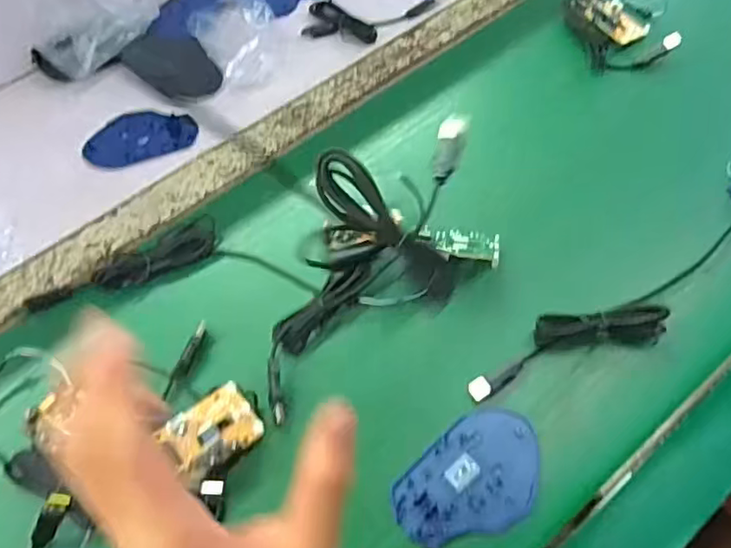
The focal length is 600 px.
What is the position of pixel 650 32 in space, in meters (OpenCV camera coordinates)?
(0.303, -0.257, 0.619)

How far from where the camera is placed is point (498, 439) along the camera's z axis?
1.392 ft

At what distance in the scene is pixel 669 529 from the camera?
0.380 m

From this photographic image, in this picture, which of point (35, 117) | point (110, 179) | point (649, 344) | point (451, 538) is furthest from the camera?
point (35, 117)

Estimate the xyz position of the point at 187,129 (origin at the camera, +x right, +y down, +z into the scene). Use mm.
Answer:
(-179, -146, 622)

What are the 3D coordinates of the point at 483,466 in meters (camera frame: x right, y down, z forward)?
(0.083, 0.135, 0.416)

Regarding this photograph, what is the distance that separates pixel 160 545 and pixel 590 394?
32.3cm

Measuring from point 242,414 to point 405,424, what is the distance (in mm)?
118

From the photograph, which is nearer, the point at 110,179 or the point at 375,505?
the point at 375,505

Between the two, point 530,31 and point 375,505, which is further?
point 530,31

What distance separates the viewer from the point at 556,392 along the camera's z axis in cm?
43.6

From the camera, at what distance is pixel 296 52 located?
653 millimetres

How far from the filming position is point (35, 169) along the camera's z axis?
61.6cm

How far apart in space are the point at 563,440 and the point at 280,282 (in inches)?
10.22

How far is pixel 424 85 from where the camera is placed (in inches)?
24.72

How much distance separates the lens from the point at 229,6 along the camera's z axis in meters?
0.688

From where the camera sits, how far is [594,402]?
1.420 ft

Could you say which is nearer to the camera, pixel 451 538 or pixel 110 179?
pixel 451 538

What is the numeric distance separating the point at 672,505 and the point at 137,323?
42.5 centimetres

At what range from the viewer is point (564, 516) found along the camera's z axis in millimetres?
401

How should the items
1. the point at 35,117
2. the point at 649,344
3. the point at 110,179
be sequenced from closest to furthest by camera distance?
the point at 649,344, the point at 110,179, the point at 35,117

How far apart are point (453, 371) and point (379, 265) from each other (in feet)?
0.350

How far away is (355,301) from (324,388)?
0.251 ft
